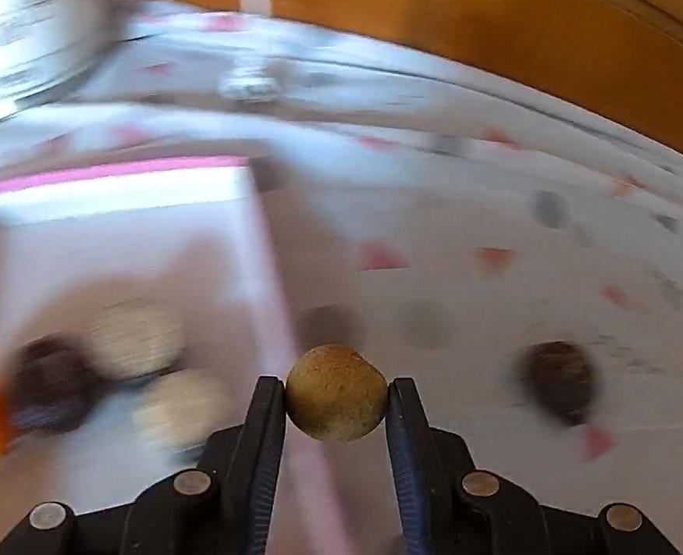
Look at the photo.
Checking: how far is the dark brown fruit at <561, 378> from my camera right now? No need to be exact.
Answer:
Around 232 millimetres
The patterned counter at <649, 268> and the pink-edged tray at <268, 268>: which one is nearer to the camera?
Answer:
The pink-edged tray
Which has the larger distance to the camera, the small yellow-brown fruit at <335, 393> or the surface at <645, 261>?
Answer:
The surface at <645, 261>
How far does the camera sit from the surface at <284, 396>? No need to be exact.
Answer:
Around 113 millimetres
Work out how far the surface at <579, 84> is from the camera's viewpoint. No need to be exact.
Answer:
Around 419 millimetres
How far off is the surface at <234, 133> from whoever took this picture? No need to be exact.
Answer:
Around 298 millimetres
